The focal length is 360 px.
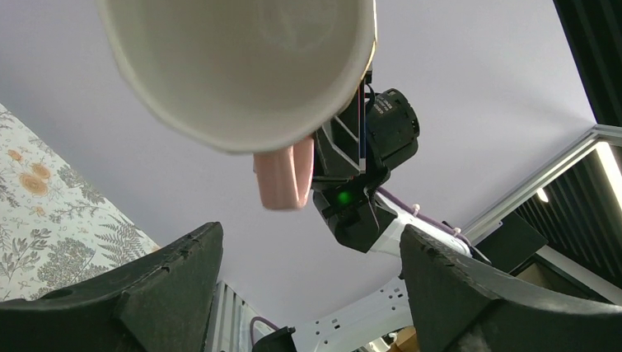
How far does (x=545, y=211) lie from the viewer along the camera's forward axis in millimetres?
4114

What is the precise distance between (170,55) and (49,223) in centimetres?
49.2

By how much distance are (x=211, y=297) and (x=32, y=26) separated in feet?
2.379

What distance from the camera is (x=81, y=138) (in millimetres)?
672

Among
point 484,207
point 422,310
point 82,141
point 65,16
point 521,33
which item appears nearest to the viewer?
point 422,310

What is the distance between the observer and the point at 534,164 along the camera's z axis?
869mm

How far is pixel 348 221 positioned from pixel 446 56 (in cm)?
53.7

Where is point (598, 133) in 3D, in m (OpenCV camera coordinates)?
(0.684, -0.100, 0.832)

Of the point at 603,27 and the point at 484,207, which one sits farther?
the point at 603,27

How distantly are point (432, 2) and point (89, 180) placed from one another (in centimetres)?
73.8

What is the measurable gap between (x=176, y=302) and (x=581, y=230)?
15.334 feet

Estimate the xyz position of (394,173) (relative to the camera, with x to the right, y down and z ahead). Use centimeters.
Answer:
(18.8, -0.5, 80.1)

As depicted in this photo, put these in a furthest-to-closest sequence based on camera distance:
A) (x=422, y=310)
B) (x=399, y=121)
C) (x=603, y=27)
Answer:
(x=603, y=27) → (x=399, y=121) → (x=422, y=310)

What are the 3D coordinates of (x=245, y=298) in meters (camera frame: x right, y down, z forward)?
(-0.156, 0.291, 0.831)

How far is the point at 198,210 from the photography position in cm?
74.7

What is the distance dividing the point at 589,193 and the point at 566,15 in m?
1.971

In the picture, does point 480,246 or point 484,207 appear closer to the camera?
point 484,207

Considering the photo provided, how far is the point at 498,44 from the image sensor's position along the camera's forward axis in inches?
29.14

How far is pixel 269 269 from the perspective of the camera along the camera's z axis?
0.818 meters

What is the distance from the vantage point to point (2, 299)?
36.4 cm

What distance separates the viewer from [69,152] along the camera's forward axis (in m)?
0.656

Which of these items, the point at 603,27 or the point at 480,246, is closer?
the point at 480,246

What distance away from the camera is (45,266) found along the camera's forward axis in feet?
1.425
